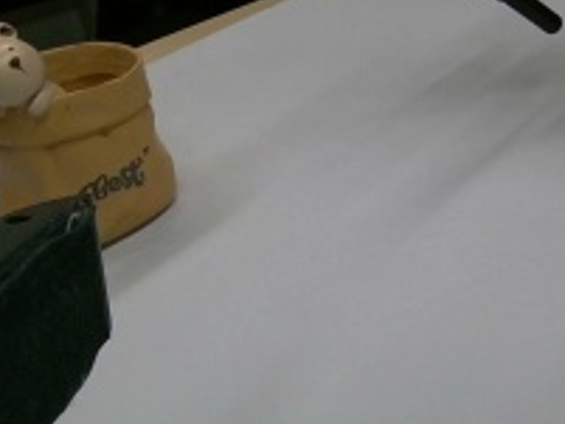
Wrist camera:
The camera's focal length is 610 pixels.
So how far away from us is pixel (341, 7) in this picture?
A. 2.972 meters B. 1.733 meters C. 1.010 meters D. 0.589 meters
D. 0.589 meters
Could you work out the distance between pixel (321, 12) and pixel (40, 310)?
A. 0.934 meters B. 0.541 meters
B. 0.541 meters
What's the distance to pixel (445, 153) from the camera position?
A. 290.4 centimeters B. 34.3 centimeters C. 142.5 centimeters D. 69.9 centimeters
B. 34.3 centimeters
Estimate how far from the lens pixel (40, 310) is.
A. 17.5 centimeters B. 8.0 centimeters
B. 8.0 centimeters
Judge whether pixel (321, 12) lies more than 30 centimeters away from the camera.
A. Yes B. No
A. Yes
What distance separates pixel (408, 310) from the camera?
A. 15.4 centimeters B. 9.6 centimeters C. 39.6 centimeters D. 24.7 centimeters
D. 24.7 centimeters
